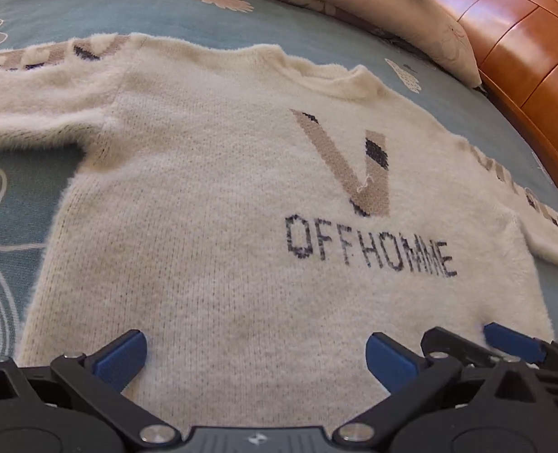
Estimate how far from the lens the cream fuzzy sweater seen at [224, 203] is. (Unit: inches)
Somewhere near 8.1 inches.
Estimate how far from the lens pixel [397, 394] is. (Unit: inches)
Somewhere near 2.8 inches.
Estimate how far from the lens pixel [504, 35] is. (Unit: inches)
Somewhere near 33.7 inches.
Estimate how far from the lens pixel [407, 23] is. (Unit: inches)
Somewhere near 28.7 inches.
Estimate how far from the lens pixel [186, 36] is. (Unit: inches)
Somewhere near 14.5 inches.
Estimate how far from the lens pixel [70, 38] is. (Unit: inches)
Somewhere near 11.5 inches.
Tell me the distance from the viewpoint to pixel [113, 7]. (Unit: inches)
It's 15.0 inches away.
